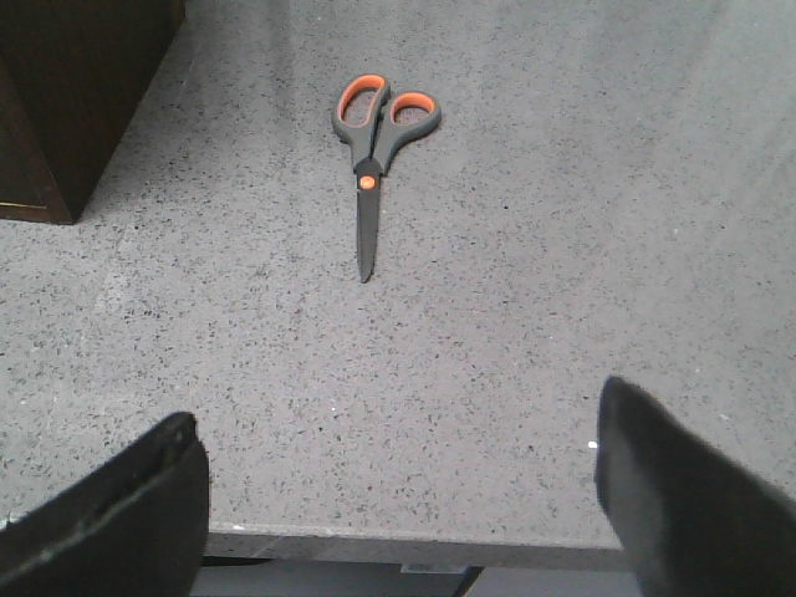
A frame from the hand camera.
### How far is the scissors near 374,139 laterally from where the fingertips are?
Left 0.8 in

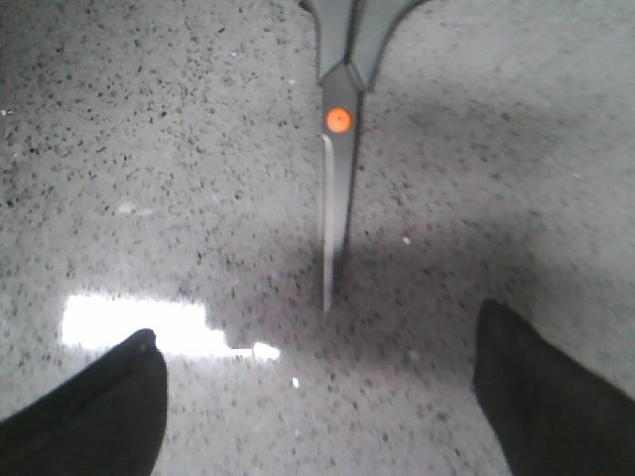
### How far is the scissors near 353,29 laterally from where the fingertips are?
Right 0.5 in

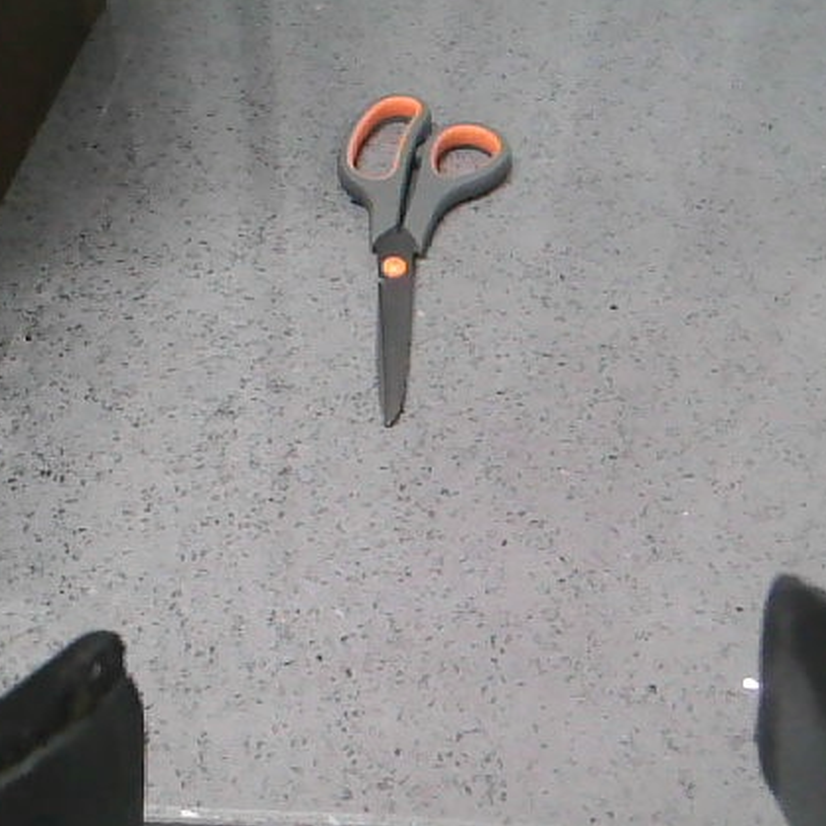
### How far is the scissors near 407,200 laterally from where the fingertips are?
Left 0.8 in

